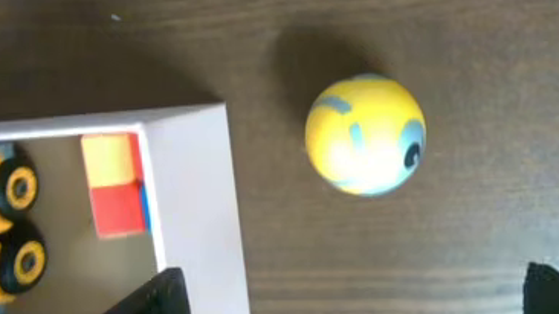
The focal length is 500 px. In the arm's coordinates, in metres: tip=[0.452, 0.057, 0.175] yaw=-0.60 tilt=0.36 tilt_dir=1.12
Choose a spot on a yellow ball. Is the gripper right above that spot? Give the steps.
Yellow ball: at (365, 122)
Where the gripper would land: (359, 172)
Error right in the image ≈ 0.002 m
Error up in the image ≈ 0.022 m
Image right, in the arm's axes = (cos(yaw), sin(yaw)) = (cos(-0.60), sin(-0.60)) = (0.825, -0.565)
Image up, in the arm's axes = (-sin(yaw), cos(yaw)) = (0.565, 0.825)
Move = error right × image right + error up × image up = 0.002 × (0.825, -0.565) + 0.022 × (0.565, 0.825) = (0.014, 0.017) m
New position = tip + move = (0.452, 0.057) + (0.014, 0.017) = (0.466, 0.074) m
Length of the move = √(0.014² + 0.017²) = 0.022 m
Lined up (within 0.02 m)? 0.022 ≥ 0.02, so no
